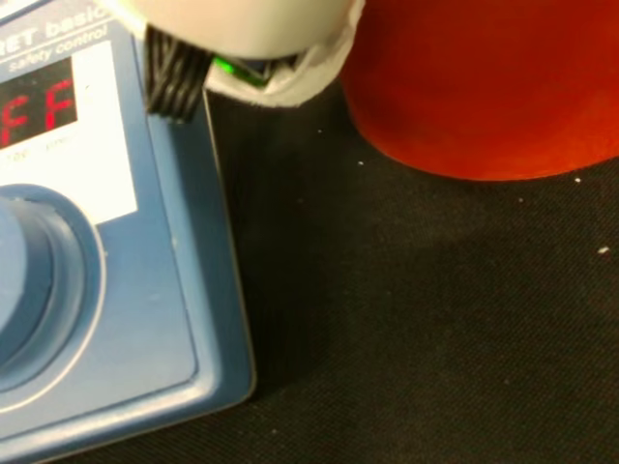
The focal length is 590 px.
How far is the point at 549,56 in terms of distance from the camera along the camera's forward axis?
0.361 ft

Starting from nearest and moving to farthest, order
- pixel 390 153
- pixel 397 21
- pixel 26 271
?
pixel 26 271 → pixel 397 21 → pixel 390 153

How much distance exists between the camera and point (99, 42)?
120 millimetres

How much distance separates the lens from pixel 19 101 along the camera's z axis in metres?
0.120

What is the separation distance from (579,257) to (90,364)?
93mm

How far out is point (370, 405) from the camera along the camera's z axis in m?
0.112

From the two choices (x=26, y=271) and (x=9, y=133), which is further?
(x=9, y=133)

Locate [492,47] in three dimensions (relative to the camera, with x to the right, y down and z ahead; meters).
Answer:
(0.033, -0.034, 0.110)

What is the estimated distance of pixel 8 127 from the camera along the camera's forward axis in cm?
11.9

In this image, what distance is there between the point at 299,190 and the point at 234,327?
0.058m

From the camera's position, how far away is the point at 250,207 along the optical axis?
15.5 centimetres

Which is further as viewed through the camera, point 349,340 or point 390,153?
point 390,153

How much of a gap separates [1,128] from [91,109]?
20mm

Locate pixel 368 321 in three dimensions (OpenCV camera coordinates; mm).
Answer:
(12, 18, 123)

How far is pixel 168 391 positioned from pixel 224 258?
27 millimetres

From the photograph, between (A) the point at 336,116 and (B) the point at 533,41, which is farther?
(A) the point at 336,116

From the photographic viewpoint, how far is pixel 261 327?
13.0cm

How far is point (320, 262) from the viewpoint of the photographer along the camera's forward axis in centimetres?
13.6

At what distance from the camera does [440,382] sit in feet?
0.362

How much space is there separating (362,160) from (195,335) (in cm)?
7.5

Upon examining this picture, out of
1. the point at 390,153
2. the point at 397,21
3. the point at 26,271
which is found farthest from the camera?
the point at 390,153

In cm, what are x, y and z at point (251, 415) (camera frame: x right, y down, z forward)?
(-1.2, 3.6, 11.7)
